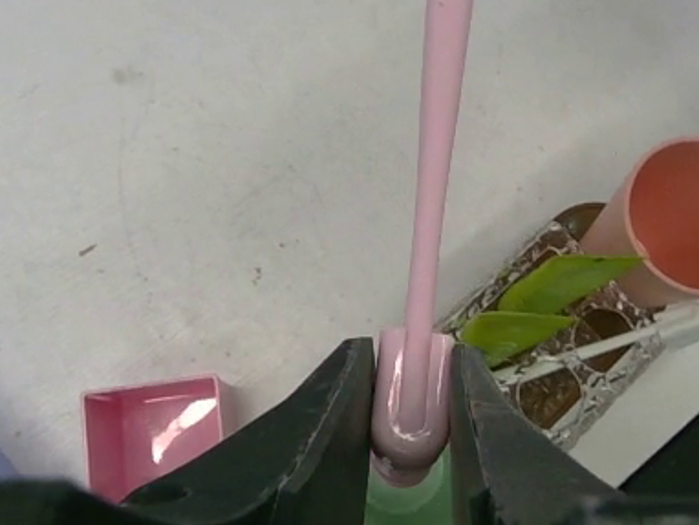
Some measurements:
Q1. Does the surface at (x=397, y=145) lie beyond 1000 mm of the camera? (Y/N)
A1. N.

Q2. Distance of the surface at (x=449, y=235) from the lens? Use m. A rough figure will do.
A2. Approximately 0.51 m.

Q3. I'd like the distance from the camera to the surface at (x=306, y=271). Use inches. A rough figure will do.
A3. It's 20 in away.

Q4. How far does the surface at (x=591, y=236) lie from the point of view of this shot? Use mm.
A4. 421 mm, roughly.

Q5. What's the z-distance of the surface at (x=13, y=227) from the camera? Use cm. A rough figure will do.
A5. 51 cm or so.

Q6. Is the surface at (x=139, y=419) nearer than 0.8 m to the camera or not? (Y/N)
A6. Y.

